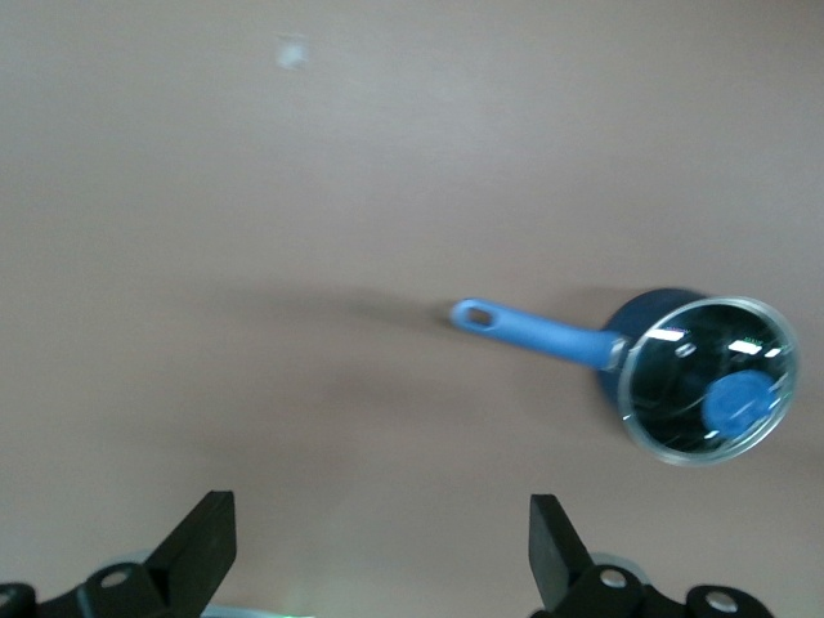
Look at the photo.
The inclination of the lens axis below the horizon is 76 degrees.
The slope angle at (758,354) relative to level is 10 degrees.
